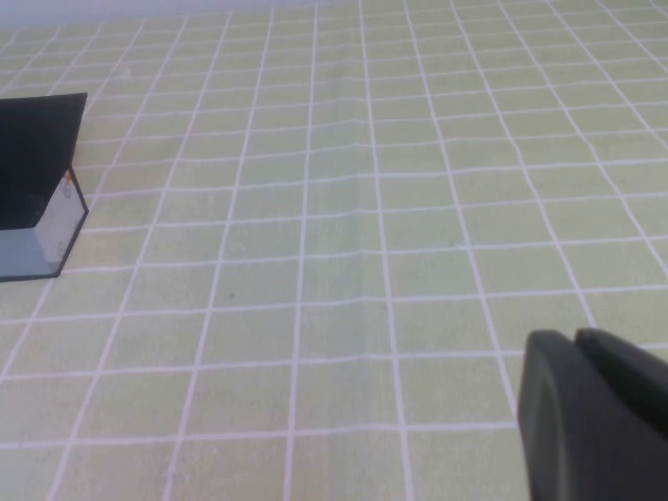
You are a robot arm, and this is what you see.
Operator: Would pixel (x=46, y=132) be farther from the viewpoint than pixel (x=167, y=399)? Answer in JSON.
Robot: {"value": true}
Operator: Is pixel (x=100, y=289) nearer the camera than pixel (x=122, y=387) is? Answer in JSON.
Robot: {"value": false}
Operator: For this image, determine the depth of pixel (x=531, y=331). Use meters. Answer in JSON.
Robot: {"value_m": 0.307}
